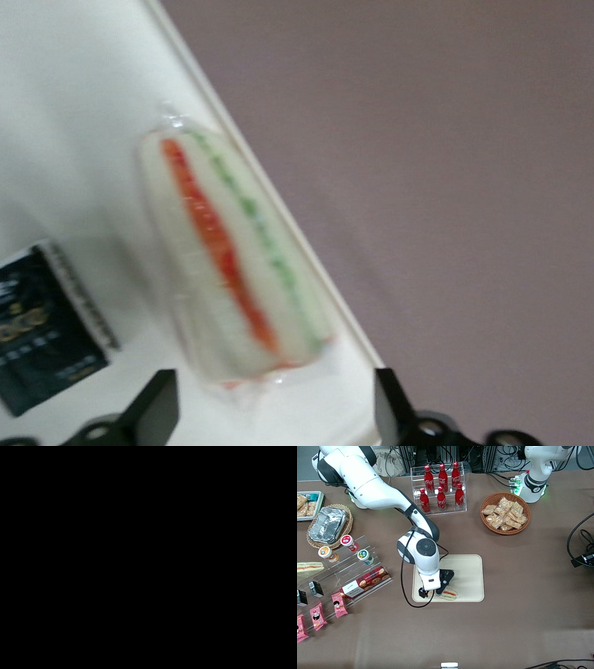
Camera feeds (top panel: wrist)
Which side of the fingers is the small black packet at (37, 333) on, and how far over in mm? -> 124 left
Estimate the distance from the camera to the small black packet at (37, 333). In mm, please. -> 193
